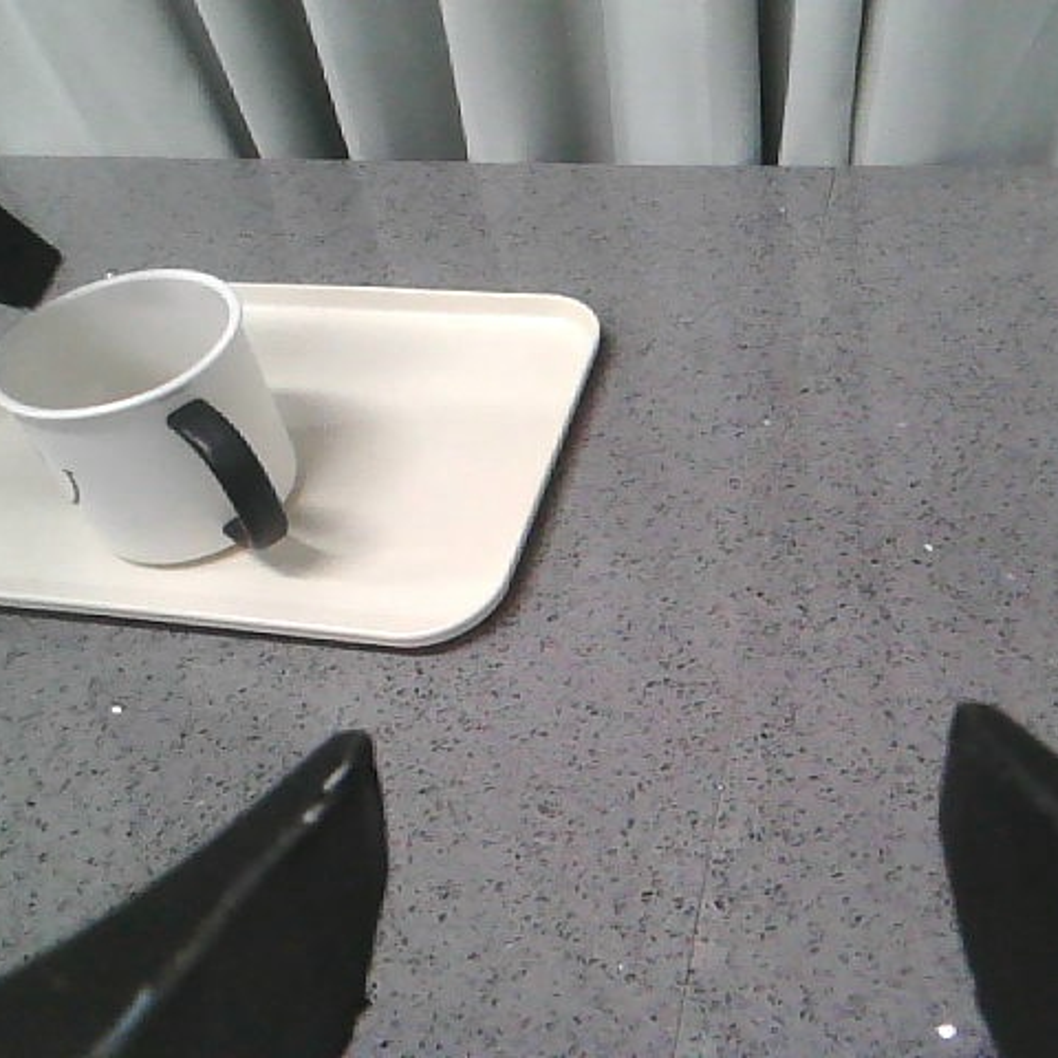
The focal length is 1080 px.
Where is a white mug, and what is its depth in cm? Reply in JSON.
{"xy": [137, 347], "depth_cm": 45.5}
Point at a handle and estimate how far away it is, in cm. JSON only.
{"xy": [258, 523], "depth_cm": 40.3}
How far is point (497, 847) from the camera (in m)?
0.35
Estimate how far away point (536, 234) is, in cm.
61.4
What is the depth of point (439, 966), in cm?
32.2
